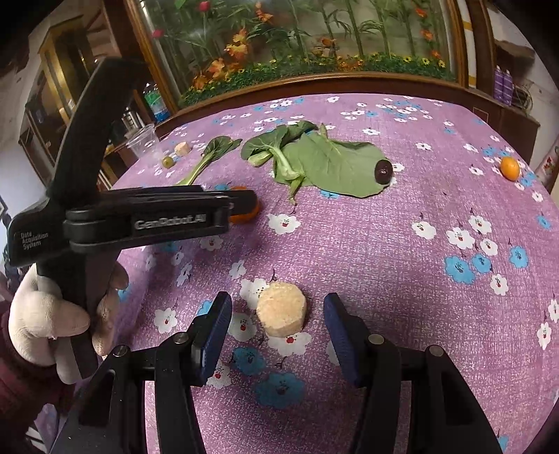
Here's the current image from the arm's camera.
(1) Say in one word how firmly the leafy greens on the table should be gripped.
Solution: Gently
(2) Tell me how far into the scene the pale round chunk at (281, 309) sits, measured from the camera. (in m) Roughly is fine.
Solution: The pale round chunk at (281, 309) sits about 0.11 metres away.
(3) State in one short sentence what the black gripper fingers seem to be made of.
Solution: They seem to be made of black plastic.
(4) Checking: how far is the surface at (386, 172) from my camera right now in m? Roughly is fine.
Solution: Looks like 0.17 metres.
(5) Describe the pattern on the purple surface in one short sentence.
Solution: It is scattered with white and blue flowers.
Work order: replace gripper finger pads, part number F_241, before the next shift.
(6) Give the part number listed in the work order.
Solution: F_241
